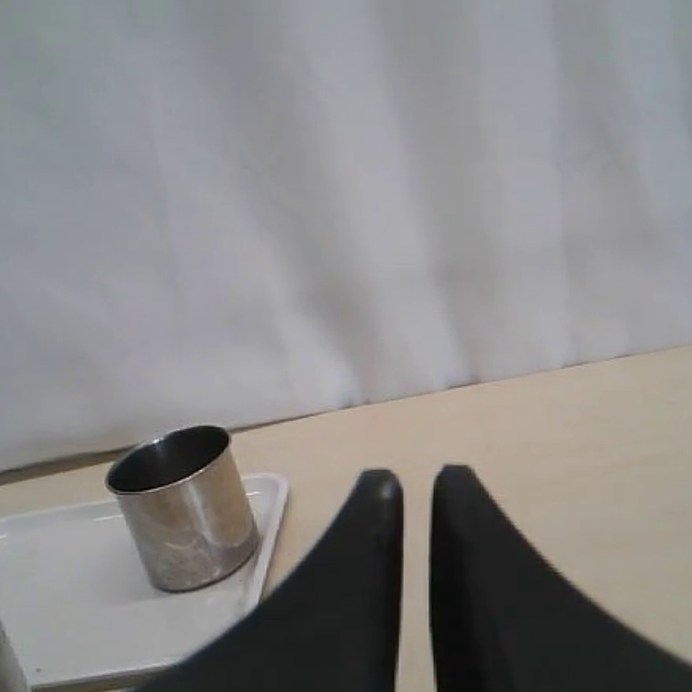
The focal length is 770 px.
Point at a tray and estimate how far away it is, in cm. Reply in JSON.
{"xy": [87, 623], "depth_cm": 50.2}
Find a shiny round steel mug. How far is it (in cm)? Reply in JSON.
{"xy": [178, 489], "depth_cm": 49.1}
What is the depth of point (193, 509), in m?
0.50
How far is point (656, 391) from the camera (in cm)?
65.9
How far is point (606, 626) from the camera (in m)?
0.07
